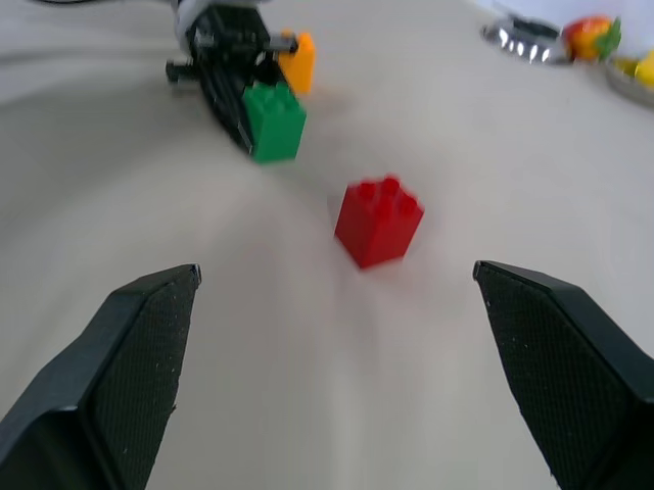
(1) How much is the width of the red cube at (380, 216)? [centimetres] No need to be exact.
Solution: 5cm
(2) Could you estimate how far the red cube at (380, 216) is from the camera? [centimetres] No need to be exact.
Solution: 20cm
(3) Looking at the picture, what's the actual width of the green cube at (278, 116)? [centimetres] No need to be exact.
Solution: 4cm
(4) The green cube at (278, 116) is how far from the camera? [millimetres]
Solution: 256mm
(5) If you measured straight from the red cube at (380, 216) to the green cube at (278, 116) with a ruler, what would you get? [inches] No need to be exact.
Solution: 4in
